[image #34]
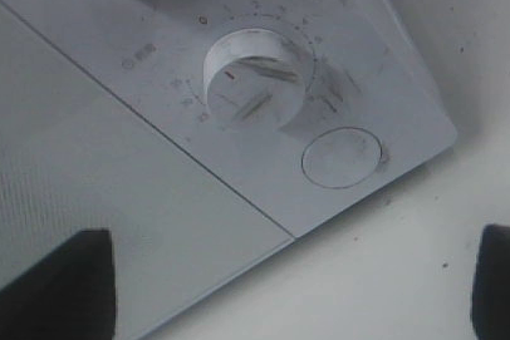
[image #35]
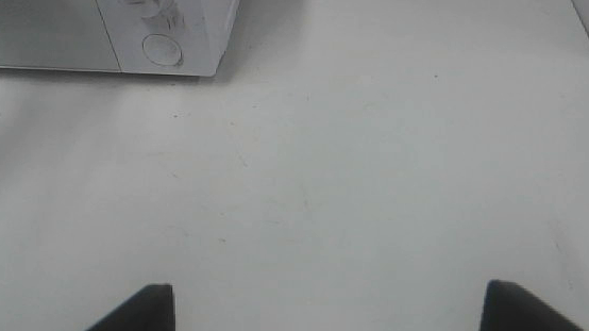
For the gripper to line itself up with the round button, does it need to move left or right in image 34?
right

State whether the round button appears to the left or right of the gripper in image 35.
left

